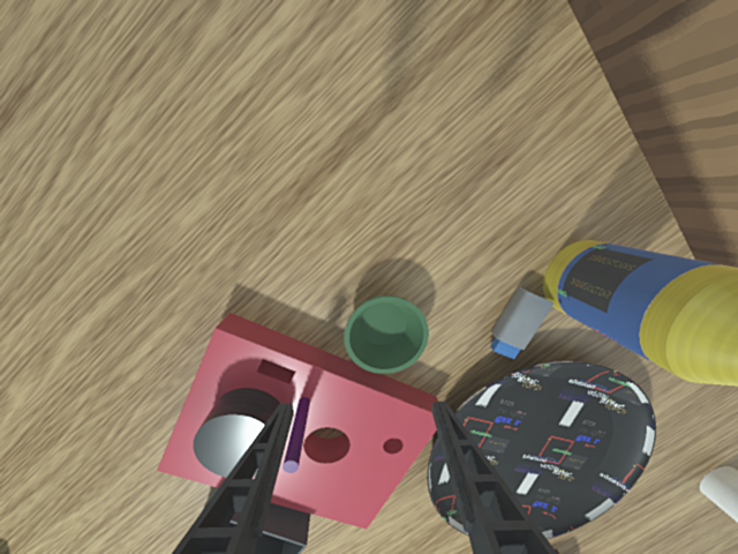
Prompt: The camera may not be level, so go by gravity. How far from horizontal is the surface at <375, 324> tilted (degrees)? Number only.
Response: 0

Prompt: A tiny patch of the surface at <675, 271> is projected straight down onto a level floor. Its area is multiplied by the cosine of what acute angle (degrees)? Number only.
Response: 90

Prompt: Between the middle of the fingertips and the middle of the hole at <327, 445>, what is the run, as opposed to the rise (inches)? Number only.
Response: 4

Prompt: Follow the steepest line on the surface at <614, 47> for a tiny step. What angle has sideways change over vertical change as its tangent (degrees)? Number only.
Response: 0

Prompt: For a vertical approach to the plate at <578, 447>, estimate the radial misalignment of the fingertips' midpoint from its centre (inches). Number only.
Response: 8

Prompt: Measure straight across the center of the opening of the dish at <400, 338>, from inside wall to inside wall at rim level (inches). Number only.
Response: 2

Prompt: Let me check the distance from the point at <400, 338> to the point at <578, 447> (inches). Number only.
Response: 8

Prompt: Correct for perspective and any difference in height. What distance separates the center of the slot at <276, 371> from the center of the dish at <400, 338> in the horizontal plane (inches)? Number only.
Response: 3

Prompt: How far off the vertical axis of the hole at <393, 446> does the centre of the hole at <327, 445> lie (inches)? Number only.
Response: 2

